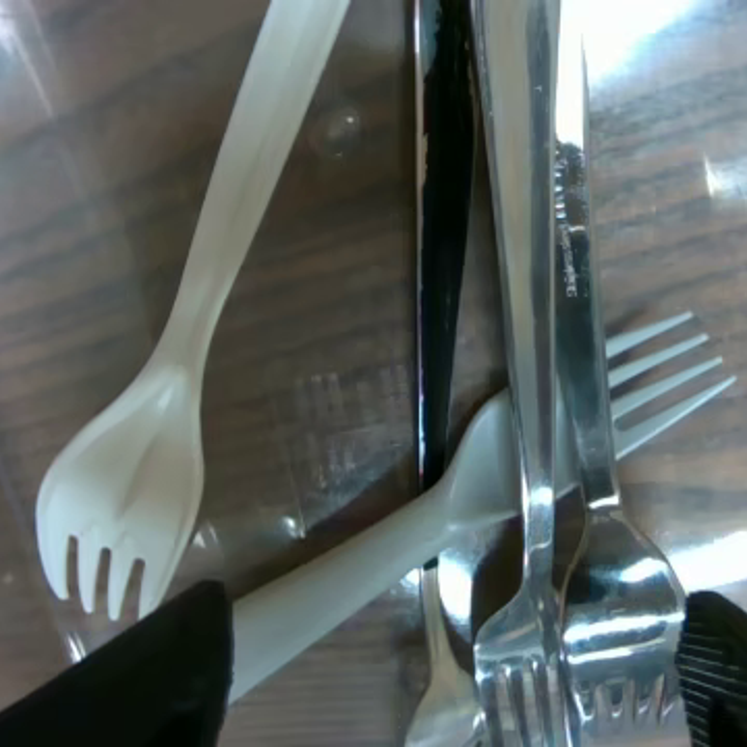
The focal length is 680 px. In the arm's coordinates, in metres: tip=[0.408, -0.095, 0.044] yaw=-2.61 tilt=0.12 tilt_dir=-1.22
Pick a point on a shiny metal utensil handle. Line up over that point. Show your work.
Shiny metal utensil handle: pixel (584, 366)
Spot straight below the gripper: (449, 482)
Offset right in the picture ≈ 0.024 m
Offset up in the picture ≈ 0.024 m
Picture right, in the arm's axes = (cos(yaw), sin(yaw)) = (cos(-2.61), sin(-2.61)) = (-0.862, -0.507)
Picture up, in the arm's axes = (-sin(yaw), cos(yaw)) = (0.507, -0.862)
Move = offset right × picture right + offset up × picture up = 0.024 × (-0.862, -0.507) + 0.024 × (0.507, -0.862) = (-0.009, -0.033) m
Goal = tip + move = (0.408, -0.095) + (-0.009, -0.033) = (0.399, -0.128) m
Distance to move = √((-0.009)² + (-0.033)²) = 0.034 m
Lined up already (within 0.02 m)? 0.034 ≥ 0.02, so no
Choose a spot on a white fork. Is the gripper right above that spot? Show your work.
White fork: pixel (287, 613)
Spot straight below the gripper: (449, 482)
Offset right in the picture ≈ -0.037 m
Offset up in the picture ≈ -0.040 m
Picture right, in the arm's axes = (cos(yaw), sin(yaw)) = (cos(-2.61), sin(-2.61)) = (-0.862, -0.507)
Picture up, in the arm's axes = (-sin(yaw), cos(yaw)) = (0.507, -0.862)
Move = offset right × picture right + offset up × picture up = -0.037 × (-0.862, -0.507) + (-0.040) × (0.507, -0.862) = (0.012, 0.053) m
Goal = tip + move = (0.408, -0.095) + (0.012, 0.053) = (0.420, -0.042) m
Distance to move = √(0.012² + 0.053²) = 0.054 m
Lined up (within 0.02 m)? 0.054 ≥ 0.02, so no
